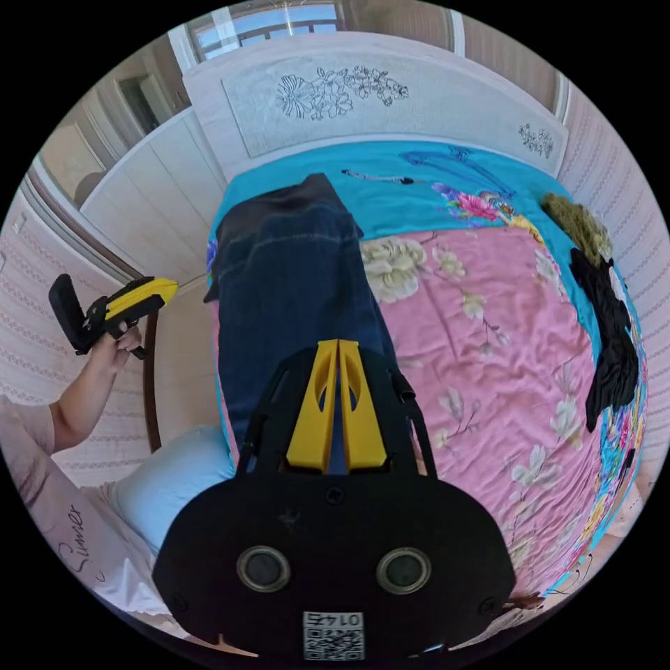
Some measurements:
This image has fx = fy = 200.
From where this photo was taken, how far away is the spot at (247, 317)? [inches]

It's about 11.1 in away.

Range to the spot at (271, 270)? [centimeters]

29.2 cm or so.

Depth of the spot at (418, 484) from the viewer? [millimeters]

The camera is 45 mm from the spot at (418, 484).

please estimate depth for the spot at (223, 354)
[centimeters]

27.5 cm, roughly.

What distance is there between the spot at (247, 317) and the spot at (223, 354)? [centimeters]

Just about 7.0 cm.

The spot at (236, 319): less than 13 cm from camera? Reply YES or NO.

NO.

